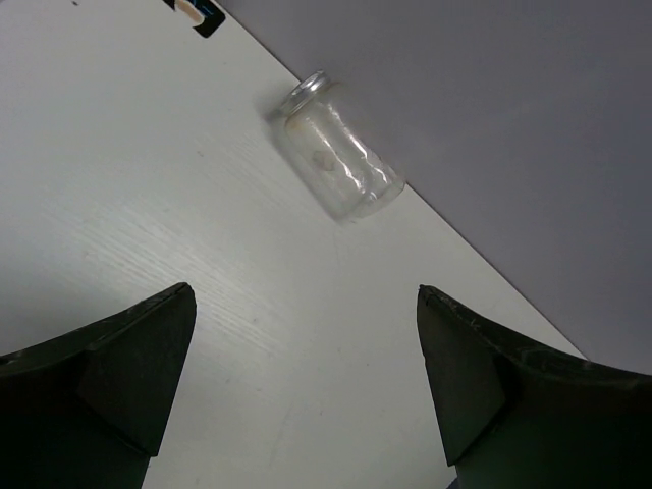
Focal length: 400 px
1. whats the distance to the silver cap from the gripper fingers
0.243 metres.
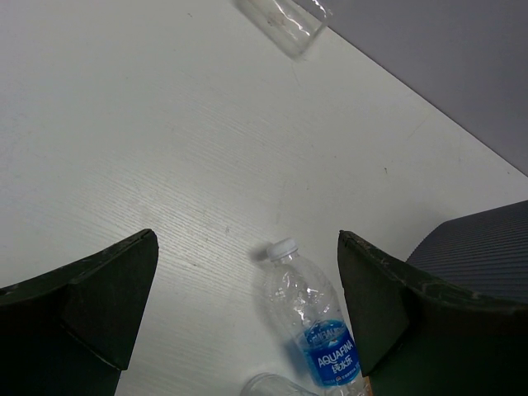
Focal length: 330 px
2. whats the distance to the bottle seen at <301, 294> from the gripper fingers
0.217 metres.
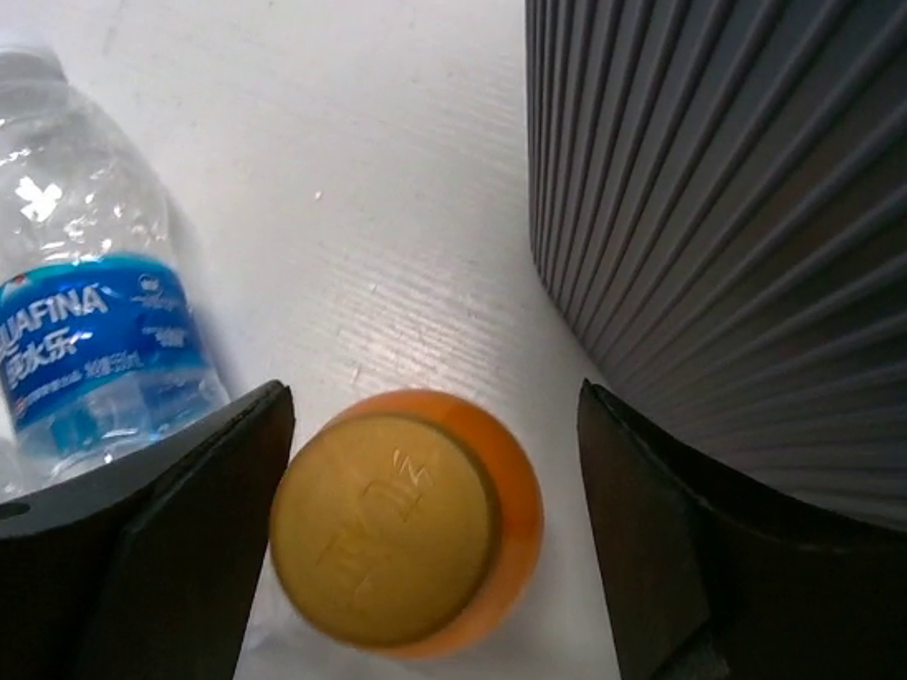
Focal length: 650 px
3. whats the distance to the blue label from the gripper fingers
0.105 metres.
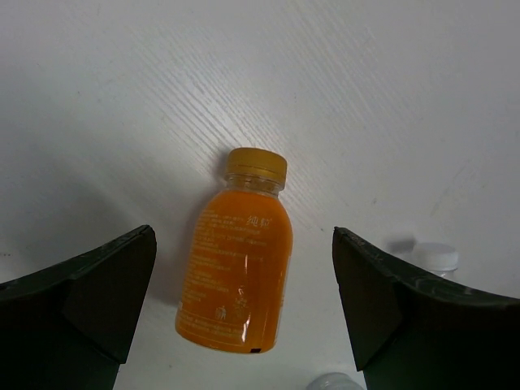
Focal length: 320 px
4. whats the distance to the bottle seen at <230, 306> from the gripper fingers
0.046 metres.
